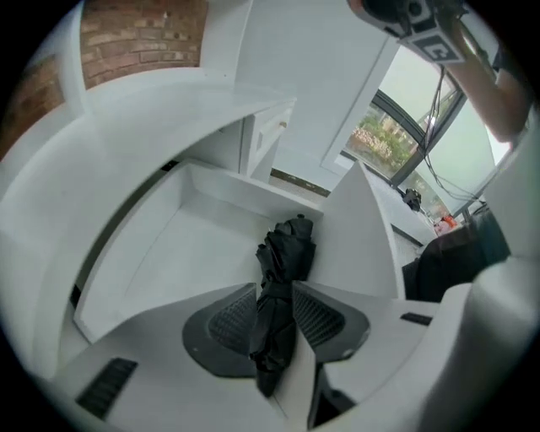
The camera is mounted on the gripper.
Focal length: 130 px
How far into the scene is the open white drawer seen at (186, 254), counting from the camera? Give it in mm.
~194 millimeters

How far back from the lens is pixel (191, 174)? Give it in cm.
~22 centimeters

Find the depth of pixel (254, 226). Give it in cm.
~25 centimeters

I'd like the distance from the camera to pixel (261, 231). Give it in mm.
~250 millimeters

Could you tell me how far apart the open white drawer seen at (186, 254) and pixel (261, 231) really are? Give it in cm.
~14 centimeters

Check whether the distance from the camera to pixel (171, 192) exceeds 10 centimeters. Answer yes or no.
yes

